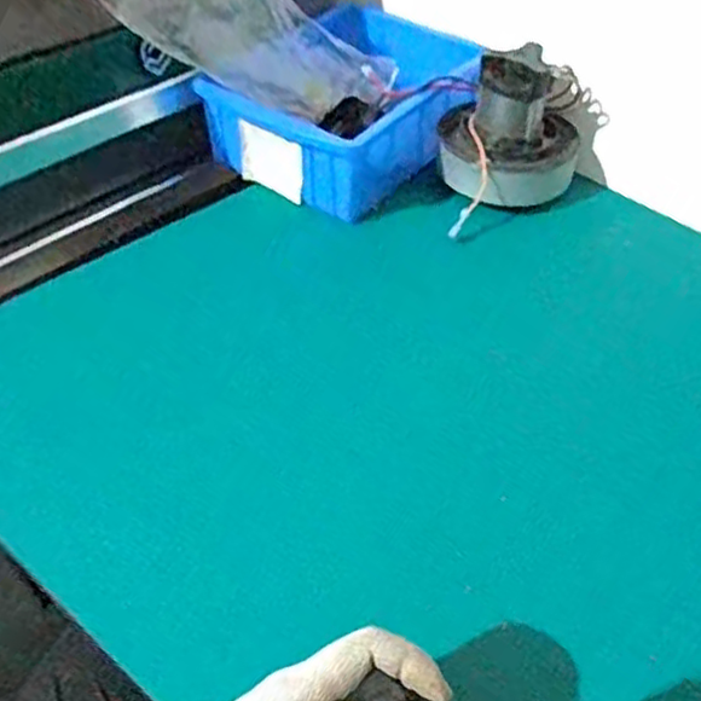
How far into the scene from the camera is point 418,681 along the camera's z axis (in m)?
0.285

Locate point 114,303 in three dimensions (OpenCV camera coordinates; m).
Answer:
(-0.195, -0.031, 0.673)

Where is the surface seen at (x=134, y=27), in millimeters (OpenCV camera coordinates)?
(-160, -238, 658)

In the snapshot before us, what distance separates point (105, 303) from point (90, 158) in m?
0.114

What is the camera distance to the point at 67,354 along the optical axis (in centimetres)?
65.0

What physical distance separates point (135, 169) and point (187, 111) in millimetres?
67

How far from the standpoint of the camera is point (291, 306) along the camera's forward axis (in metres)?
0.725

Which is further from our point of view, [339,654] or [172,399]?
[172,399]

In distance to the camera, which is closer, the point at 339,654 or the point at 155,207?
the point at 339,654

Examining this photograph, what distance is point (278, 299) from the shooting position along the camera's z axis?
0.720 meters

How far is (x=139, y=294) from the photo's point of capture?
68.2 centimetres

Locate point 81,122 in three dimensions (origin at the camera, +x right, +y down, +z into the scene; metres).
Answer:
(-0.204, -0.167, 0.654)

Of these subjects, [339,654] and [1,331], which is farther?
[1,331]

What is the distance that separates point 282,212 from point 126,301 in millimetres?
155

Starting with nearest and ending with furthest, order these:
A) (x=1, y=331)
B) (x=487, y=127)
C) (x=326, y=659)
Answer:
1. (x=326, y=659)
2. (x=1, y=331)
3. (x=487, y=127)

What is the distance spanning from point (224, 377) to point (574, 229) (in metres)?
0.353

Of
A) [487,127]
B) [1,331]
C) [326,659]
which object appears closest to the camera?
[326,659]

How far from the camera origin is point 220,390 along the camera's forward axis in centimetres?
71.9

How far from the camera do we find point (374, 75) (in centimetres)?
79.1

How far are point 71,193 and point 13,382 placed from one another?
16.1cm

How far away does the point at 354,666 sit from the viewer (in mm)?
291

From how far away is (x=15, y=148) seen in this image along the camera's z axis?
2.037ft

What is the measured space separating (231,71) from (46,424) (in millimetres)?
343
